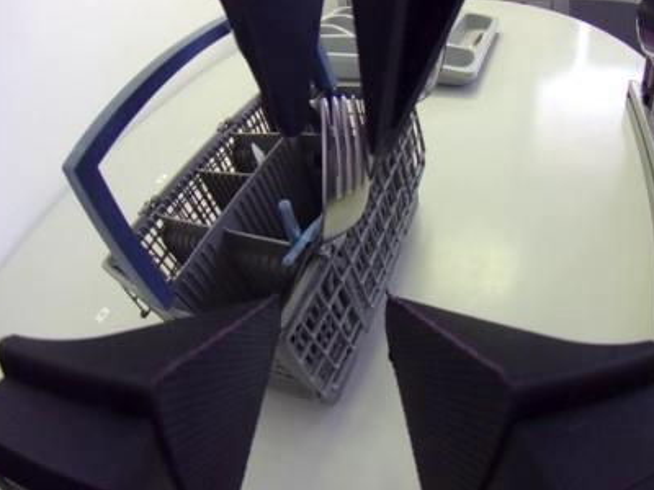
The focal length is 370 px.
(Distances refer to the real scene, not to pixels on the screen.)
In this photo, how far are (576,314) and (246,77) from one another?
2.310ft

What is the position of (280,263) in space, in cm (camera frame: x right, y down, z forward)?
(-2.7, 1.1, 21.7)

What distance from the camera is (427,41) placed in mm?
99

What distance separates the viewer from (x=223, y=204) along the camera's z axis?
11.72 inches

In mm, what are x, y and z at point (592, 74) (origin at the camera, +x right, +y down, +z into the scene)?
(415, -253, 420)

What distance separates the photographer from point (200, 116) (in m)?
0.62

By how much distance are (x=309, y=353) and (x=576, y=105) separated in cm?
45.5

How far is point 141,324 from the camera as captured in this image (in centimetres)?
33.7

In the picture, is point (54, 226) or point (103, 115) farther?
point (54, 226)

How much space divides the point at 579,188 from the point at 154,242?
0.39 m

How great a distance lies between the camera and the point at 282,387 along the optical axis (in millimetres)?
259

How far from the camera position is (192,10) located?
0.73m

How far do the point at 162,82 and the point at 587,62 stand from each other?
0.63 metres

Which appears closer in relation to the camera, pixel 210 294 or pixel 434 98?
pixel 210 294

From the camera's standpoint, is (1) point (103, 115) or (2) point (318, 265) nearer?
(1) point (103, 115)

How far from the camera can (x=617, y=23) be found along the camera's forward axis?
3.930 feet

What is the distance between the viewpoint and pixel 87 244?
17.92 inches
